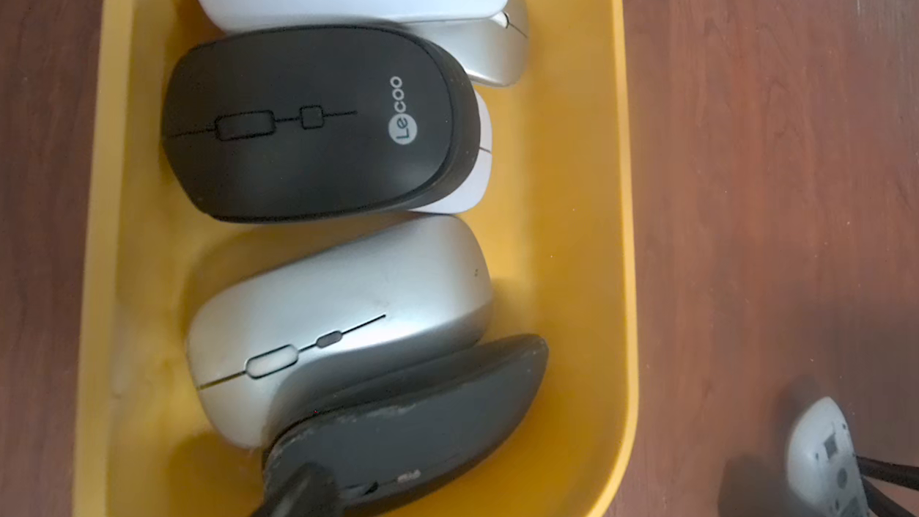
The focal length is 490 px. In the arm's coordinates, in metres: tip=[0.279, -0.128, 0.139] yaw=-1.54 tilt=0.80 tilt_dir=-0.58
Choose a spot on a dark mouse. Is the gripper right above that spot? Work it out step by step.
Dark mouse: at (429, 421)
Going straight down, the gripper lands at: (413, 394)
Offset right in the image ≈ 0.007 m
Offset up in the image ≈ -0.008 m
Image right, in the arm's axes = (cos(yaw), sin(yaw)) = (cos(-1.54), sin(-1.54)) = (0.031, -1.000)
Image up, in the arm's axes = (-sin(yaw), cos(yaw)) = (1.000, 0.031)
Move = offset right × image right + offset up × image up = 0.007 × (0.031, -1.000) + (-0.008) × (1.000, 0.031) = (-0.008, -0.007) m
New position = tip + move = (0.279, -0.128) + (-0.008, -0.007) = (0.271, -0.135) m
Length of the move = √((-0.008)² + (-0.007)²) = 0.011 m
Lined up (within 0.02 m)? 0.011 < 0.02, so yes
